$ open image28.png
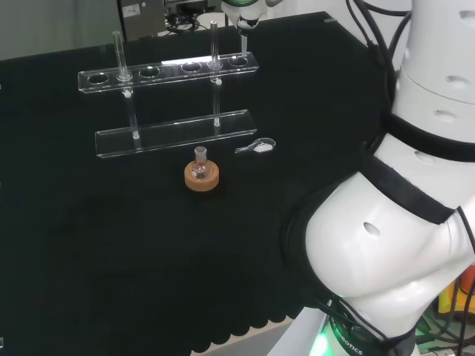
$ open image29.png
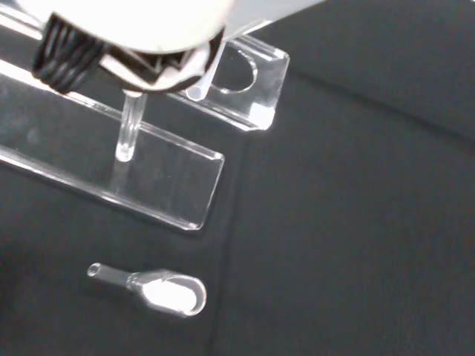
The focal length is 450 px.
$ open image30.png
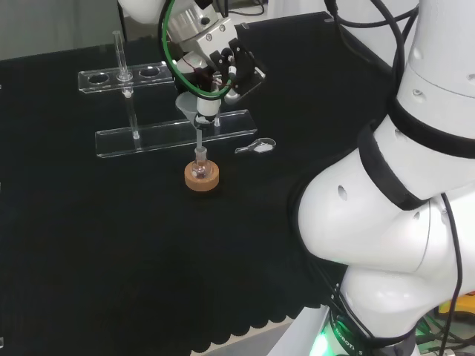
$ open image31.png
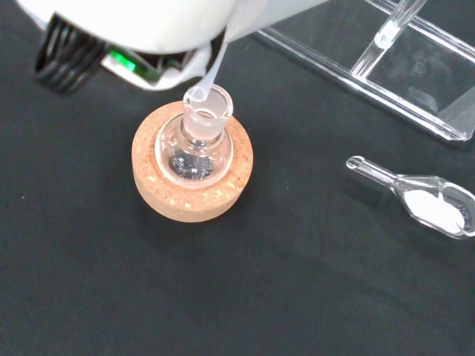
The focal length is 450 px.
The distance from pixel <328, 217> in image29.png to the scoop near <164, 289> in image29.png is 21 cm.
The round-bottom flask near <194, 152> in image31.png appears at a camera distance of 27 cm.
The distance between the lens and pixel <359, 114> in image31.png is 37 cm.
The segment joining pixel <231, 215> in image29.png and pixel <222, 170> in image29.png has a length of 5 cm.
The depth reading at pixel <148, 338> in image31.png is 28 cm.
